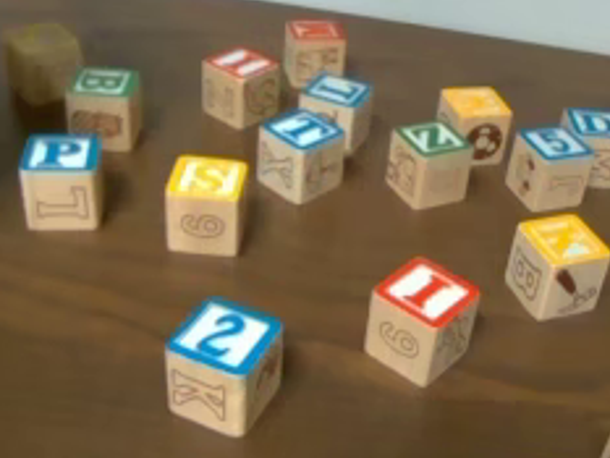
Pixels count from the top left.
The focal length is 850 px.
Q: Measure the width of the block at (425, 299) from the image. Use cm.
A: 4.3 cm
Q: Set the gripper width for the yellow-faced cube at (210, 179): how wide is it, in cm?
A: 3.2 cm
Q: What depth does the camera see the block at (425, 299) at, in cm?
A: 31.2 cm
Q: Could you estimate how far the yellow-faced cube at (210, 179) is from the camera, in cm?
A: 35.4 cm
